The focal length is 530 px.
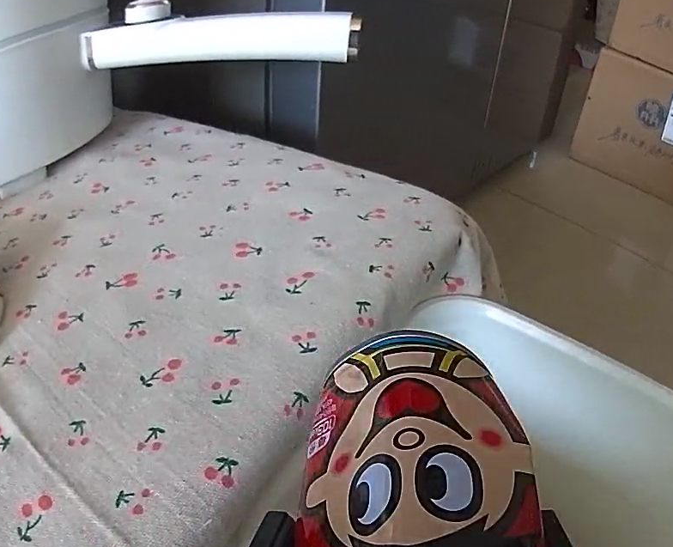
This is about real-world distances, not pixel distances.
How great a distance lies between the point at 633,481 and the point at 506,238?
0.619m

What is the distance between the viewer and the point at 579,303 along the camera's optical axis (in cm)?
74.8

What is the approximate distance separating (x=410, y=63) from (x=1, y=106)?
439 mm

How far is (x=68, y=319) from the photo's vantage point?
235mm

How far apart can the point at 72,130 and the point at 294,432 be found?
1.072 ft

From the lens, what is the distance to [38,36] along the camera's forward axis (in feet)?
1.029

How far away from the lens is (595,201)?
104.8cm

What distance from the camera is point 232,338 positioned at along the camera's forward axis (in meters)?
0.221

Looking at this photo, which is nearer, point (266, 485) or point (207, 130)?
point (266, 485)

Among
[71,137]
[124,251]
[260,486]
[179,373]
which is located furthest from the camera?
[71,137]

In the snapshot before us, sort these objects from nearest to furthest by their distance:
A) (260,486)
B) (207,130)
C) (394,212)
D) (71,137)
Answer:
(260,486) → (394,212) → (71,137) → (207,130)

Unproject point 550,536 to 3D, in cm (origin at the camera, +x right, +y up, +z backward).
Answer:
(4.1, -5.0, -8.7)

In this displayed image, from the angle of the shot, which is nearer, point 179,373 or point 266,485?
point 266,485

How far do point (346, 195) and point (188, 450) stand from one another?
0.195 m

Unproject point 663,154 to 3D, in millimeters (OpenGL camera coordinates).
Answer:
(747, 321, -1056)

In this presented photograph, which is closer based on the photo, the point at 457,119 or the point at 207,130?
the point at 207,130

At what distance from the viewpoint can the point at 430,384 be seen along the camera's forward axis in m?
0.109

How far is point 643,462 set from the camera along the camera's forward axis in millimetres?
288

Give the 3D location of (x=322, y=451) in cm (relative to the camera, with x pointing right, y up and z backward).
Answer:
(-0.3, -3.7, -10.8)

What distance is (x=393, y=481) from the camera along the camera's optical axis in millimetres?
90

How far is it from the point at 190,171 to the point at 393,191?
14.3 cm

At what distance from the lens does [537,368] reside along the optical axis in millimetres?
313

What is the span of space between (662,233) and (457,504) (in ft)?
3.673
